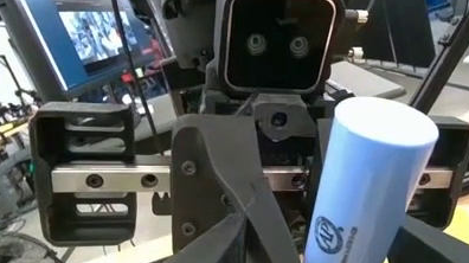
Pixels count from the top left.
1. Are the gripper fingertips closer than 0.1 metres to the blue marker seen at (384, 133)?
Yes
